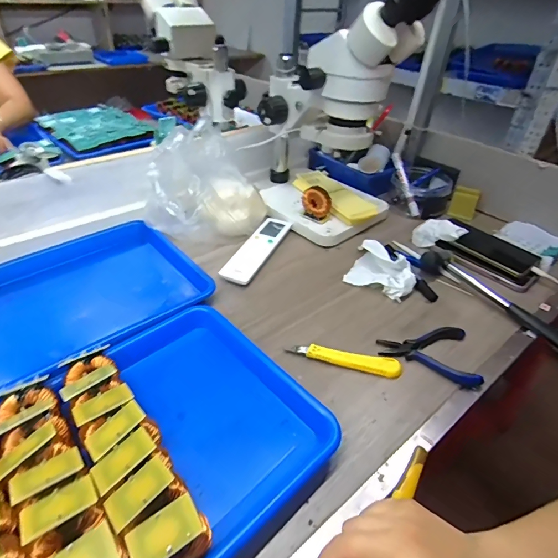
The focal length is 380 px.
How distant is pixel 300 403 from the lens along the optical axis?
40.9 centimetres

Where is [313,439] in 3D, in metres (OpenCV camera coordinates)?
(0.033, 0.158, 0.386)

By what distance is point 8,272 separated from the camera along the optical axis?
542 millimetres

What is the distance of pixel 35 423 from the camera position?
338 mm

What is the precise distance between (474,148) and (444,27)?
0.23 m

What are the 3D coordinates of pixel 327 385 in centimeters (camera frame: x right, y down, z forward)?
(5.6, 12.2, 45.1)

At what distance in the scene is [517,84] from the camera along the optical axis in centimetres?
116.6

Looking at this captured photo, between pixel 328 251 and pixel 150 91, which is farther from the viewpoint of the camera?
pixel 150 91

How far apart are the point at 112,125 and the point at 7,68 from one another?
336mm

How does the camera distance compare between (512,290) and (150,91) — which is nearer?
(512,290)

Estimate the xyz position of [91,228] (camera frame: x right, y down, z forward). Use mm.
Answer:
(-321, -86, 624)

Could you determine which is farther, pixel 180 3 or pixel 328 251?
pixel 180 3

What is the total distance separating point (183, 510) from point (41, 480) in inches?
4.52

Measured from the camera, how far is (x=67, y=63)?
174.9 cm

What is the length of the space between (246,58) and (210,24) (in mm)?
1629

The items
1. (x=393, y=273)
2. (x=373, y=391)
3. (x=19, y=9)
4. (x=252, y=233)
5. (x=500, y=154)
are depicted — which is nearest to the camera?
(x=373, y=391)

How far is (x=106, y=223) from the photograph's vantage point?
2.064 ft

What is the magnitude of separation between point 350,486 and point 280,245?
16.03 inches

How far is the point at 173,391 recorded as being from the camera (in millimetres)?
465

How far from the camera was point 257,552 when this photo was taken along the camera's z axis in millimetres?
330

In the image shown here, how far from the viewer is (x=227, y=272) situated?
0.57 m

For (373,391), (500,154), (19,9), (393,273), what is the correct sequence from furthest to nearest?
1. (19,9)
2. (500,154)
3. (393,273)
4. (373,391)

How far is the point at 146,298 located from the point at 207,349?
15.3cm
